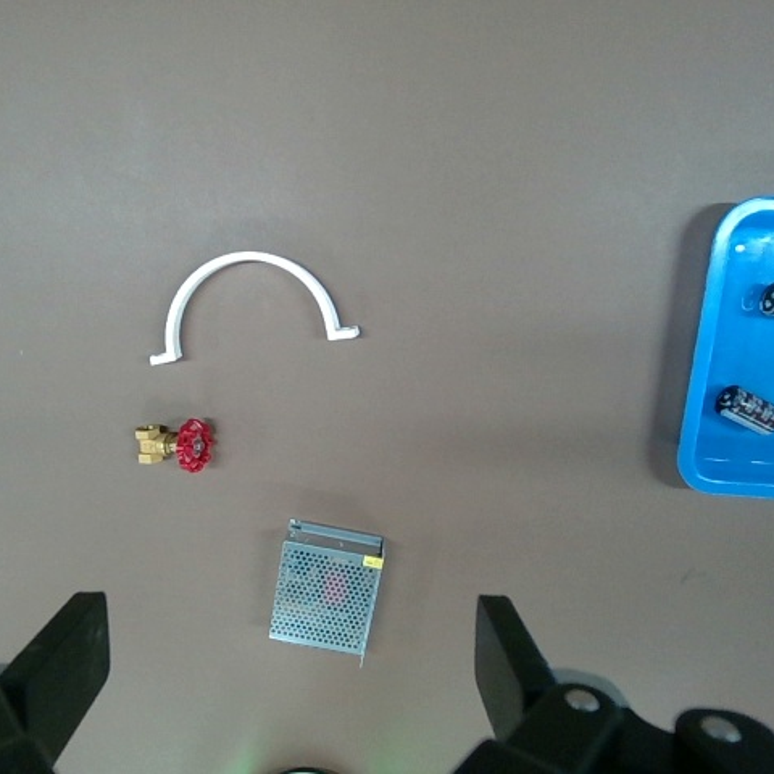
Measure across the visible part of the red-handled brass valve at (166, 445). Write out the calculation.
Real span ≈ 7.2 cm
Edge pixels: (139, 445), (212, 445)
Span in pixels = 212 − 139 = 73 px
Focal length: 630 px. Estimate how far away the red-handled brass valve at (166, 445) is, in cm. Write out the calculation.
Distance = focal length × real span ÷ span in pixels = 630 × 7.2 ÷ 73 = 62.1 cm
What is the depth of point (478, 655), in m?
0.147
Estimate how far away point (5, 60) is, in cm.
57.1
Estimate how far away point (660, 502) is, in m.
0.608
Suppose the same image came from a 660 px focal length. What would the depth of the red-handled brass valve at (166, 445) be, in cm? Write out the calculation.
Distance = focal length × real span ÷ span in pixels = 660 × 7.2 ÷ 73 = 65.1 cm
